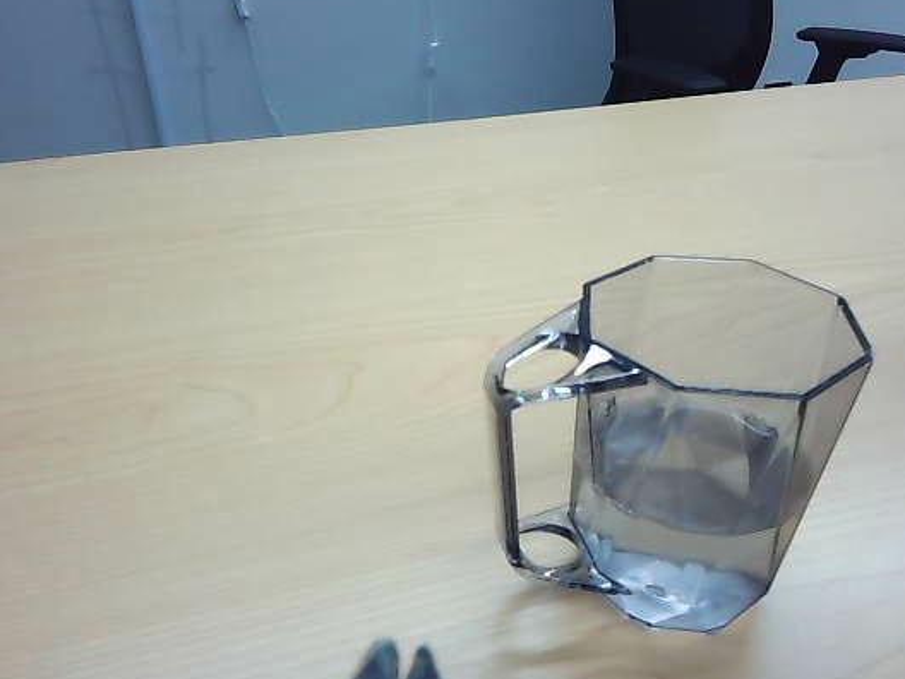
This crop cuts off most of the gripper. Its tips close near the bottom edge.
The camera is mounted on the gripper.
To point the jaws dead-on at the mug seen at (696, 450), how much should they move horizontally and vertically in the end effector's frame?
67 millimetres to the right, then 42 millimetres down

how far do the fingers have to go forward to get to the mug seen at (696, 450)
107 millimetres

